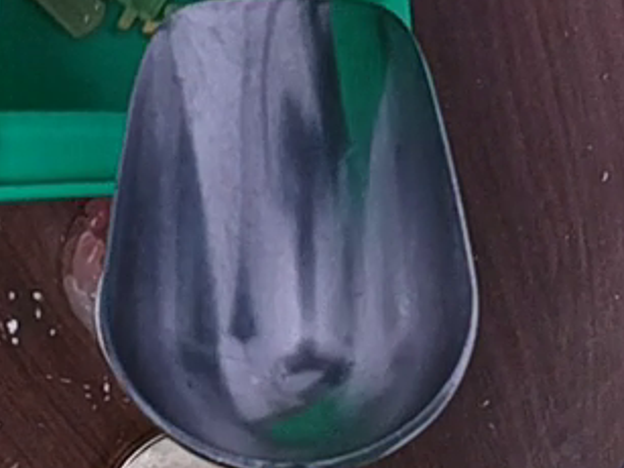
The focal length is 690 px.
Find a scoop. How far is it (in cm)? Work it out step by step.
Position in the image: (287, 314)
Opposite edges: (104, 282), (473, 333)
Size in pixels = √((473 - 104)² + (333 - 282)²) = 373 px
Physical size ≈ 5.6 cm
Distance from the camera = focal length · physical size / size in pixels = 690 · 5.6 / 373 = 10.4 cm
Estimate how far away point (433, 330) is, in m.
0.097
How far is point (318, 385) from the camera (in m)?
0.091
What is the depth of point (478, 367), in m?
0.393
